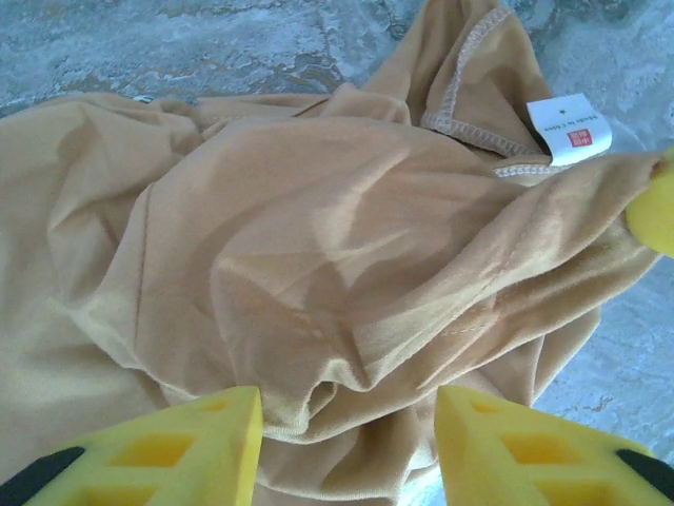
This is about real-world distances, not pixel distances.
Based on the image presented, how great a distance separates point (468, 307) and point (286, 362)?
51 millimetres

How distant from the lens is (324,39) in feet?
0.663

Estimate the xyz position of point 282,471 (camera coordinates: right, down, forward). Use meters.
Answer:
(-0.019, 0.070, 0.132)

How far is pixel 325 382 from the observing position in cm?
11.2

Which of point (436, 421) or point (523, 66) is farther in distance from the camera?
point (523, 66)

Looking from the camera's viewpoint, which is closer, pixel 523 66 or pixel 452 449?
pixel 452 449

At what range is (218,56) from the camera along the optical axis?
19.0 centimetres

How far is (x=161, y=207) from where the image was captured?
120 millimetres

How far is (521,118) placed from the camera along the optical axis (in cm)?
18.9

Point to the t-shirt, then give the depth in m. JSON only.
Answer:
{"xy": [317, 233], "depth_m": 0.112}

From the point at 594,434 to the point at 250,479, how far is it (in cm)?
6.6

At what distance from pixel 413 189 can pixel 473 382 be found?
7.9 cm

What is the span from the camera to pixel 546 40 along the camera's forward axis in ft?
0.750

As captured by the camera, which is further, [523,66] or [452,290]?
[523,66]

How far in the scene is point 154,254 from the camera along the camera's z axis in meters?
0.119

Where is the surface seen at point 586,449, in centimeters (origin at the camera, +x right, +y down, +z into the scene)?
(3.8, 3.0, 6.3)

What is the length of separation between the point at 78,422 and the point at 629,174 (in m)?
0.195

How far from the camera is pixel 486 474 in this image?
0.063 meters
